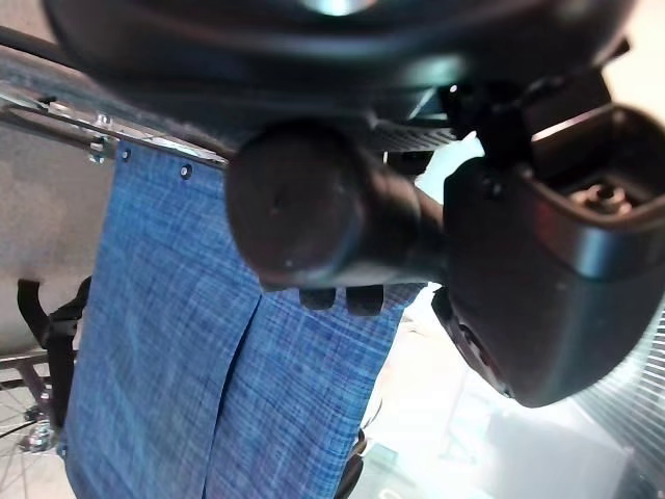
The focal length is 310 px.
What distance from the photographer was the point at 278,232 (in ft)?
0.193

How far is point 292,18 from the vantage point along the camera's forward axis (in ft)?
0.133

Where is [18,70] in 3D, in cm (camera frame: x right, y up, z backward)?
(-26.5, 15.2, -24.1)

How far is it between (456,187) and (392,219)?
0.018 metres

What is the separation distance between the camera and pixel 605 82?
2.15 inches

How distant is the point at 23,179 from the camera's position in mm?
564

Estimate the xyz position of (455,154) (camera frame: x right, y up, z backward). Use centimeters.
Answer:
(3.4, 3.3, -9.8)

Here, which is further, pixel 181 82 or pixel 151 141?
pixel 151 141

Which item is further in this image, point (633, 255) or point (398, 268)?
point (398, 268)

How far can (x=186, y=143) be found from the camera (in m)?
0.299

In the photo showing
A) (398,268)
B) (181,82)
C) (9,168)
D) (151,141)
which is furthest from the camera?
(9,168)

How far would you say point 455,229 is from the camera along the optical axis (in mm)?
71

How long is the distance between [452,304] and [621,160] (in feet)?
0.149

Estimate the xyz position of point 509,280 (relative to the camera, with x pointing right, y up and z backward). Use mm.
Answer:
(32, -4, -63)

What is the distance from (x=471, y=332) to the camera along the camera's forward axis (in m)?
0.080

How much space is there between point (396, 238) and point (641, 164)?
0.144 feet

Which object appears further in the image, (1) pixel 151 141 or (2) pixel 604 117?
(1) pixel 151 141

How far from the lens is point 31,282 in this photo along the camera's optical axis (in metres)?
0.622

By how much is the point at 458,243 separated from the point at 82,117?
39.1 centimetres

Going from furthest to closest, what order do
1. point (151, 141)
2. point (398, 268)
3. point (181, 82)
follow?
point (151, 141) → point (398, 268) → point (181, 82)

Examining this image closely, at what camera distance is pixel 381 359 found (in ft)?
0.754
